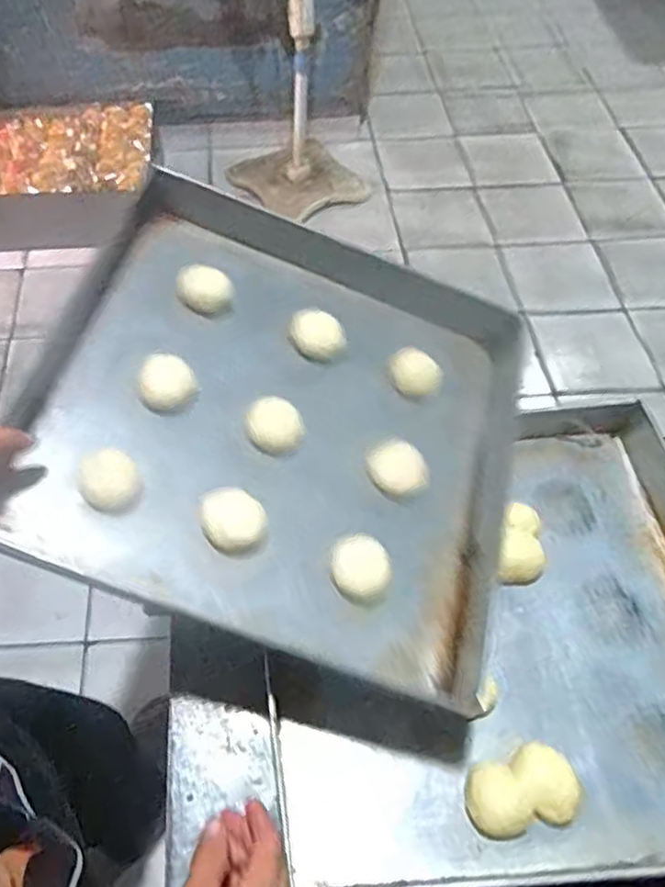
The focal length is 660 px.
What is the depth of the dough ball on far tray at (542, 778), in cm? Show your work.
Edges: (526, 743), (569, 823)
Actual size ≈ 8.3 cm
Apparent size = √((569 - 526)² + (823 - 743)²) = 91 px
Distance = focal length · actual size / apparent size = 660 · 8.3 / 91 = 60.2 cm
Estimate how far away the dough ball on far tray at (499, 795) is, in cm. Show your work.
Edges: (499, 761), (499, 840)
Actual size ≈ 7.1 cm
Apparent size = 840 - 761 = 79 px
Distance = focal length · actual size / apparent size = 660 · 7.1 / 79 = 59.3 cm
